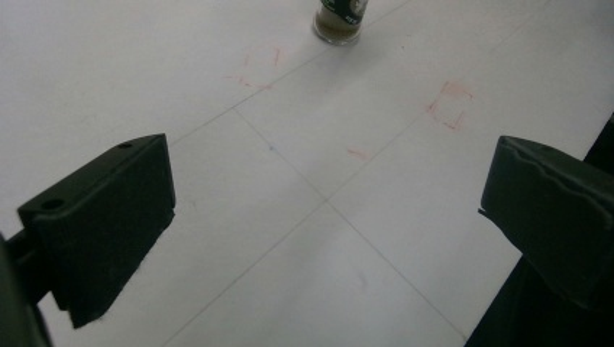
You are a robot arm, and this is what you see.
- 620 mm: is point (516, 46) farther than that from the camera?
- No
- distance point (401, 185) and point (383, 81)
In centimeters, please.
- The distance is about 9.1 cm.
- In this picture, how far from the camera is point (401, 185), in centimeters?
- About 20.5 cm.
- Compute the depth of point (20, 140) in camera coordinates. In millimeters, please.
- About 186 mm.
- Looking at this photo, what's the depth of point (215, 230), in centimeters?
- Estimated at 17.5 cm.
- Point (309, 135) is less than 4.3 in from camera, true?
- No
